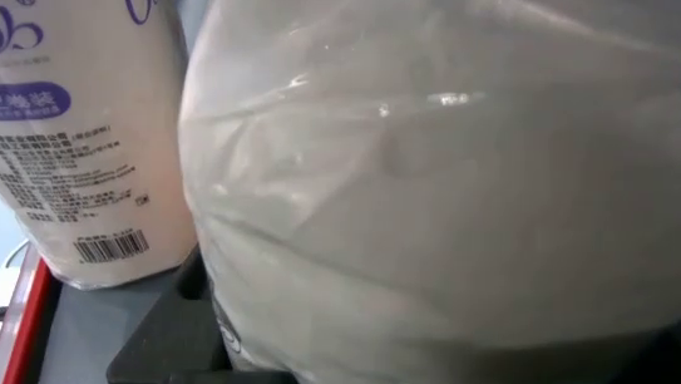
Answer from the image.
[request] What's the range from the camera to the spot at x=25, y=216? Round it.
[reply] About 16 centimetres.
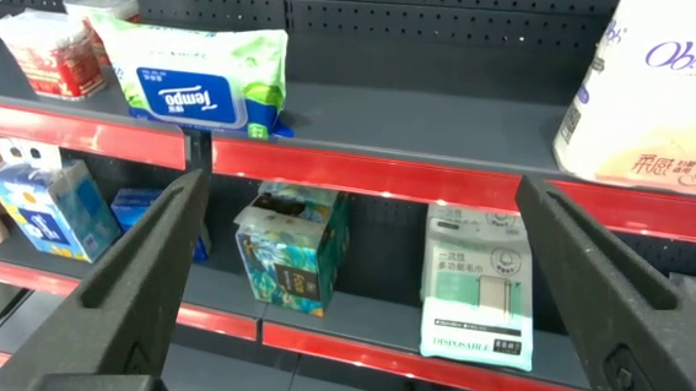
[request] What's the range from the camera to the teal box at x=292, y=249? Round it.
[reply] About 55 centimetres.
